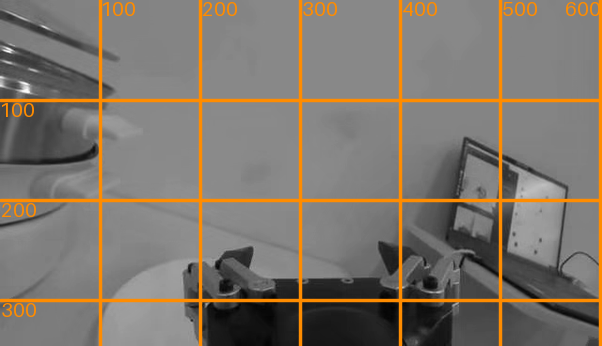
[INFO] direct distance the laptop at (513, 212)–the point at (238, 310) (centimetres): 81.1
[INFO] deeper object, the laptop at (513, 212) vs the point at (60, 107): laptop at (513, 212)
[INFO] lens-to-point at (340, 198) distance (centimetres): 73.1
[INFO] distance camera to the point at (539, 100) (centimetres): 79.9
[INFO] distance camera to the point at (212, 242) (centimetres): 59.0
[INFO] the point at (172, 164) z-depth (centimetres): 64.4
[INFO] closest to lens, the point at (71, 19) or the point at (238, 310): point at (238, 310)
